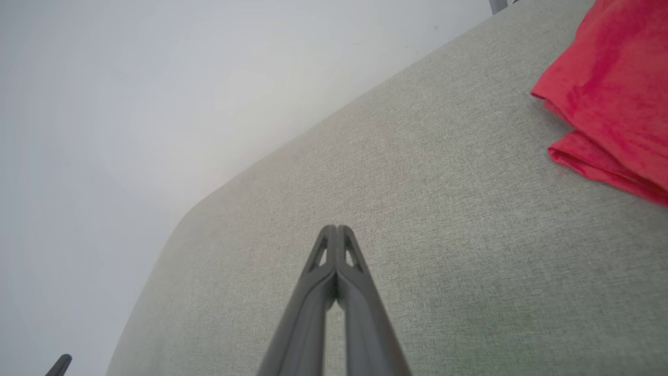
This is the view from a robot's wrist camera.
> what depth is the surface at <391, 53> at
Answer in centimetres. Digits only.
55.1
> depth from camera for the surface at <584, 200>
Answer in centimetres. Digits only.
14.6
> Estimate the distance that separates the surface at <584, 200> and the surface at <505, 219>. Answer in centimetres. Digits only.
4.2
